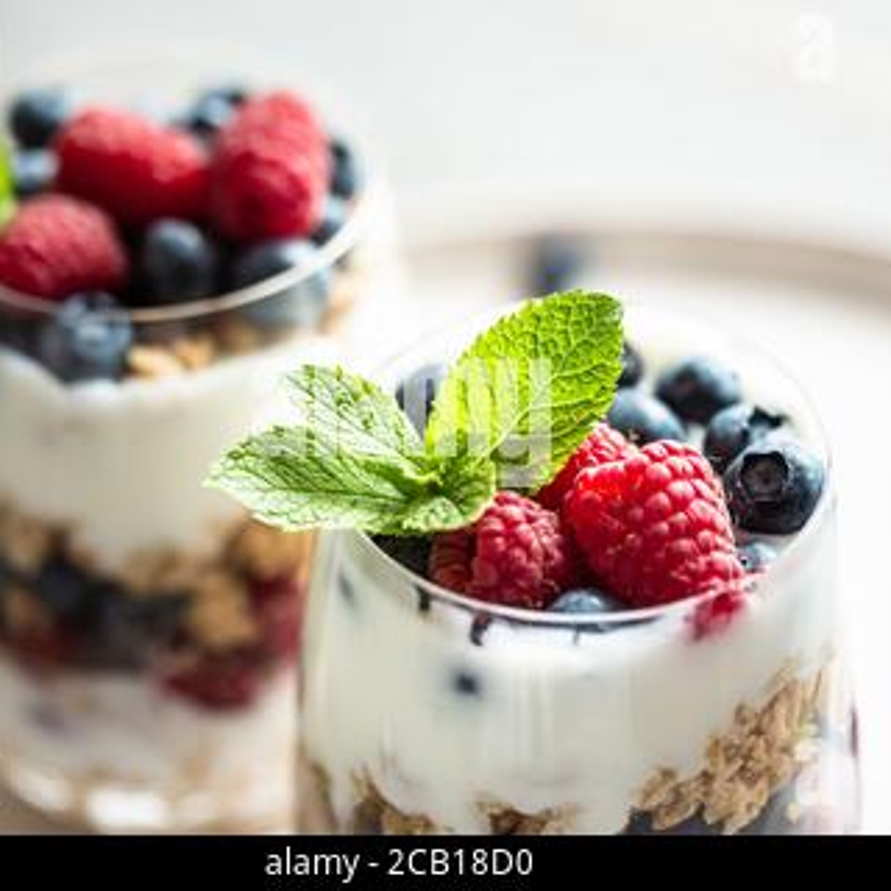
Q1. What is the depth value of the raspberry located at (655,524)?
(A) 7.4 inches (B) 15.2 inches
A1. (B) 15.2 inches

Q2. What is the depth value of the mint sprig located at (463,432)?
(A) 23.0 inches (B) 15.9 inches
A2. (B) 15.9 inches

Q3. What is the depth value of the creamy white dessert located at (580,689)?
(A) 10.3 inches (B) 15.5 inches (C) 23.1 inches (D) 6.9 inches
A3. (B) 15.5 inches

